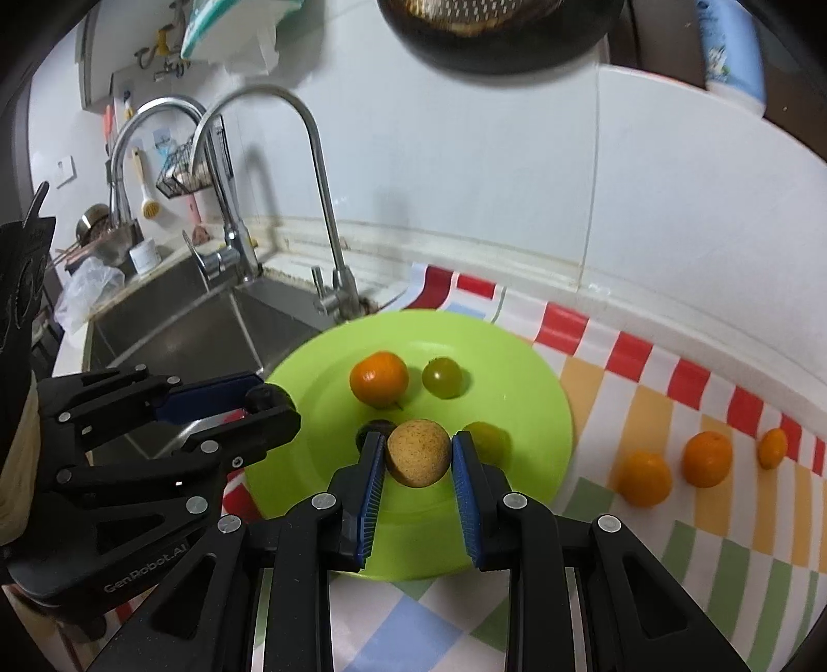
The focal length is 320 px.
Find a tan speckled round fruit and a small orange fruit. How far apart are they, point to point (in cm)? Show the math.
Tan speckled round fruit: pixel (417, 456), depth ≈ 11.4 cm
Small orange fruit: pixel (380, 376), depth ≈ 20.5 cm
Difference in the image plane ≈ 3.4 cm
Depth difference = 20.5 - 11.4 = 9.1 cm
Total distance = sqrt(difference in the image plane^2 + depth difference^2) = sqrt(3.4^2 + 9.1^2) = 9.7 cm
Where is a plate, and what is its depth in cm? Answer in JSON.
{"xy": [512, 391], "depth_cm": 21.9}
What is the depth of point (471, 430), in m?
0.18
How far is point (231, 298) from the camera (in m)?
0.48
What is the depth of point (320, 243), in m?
0.45
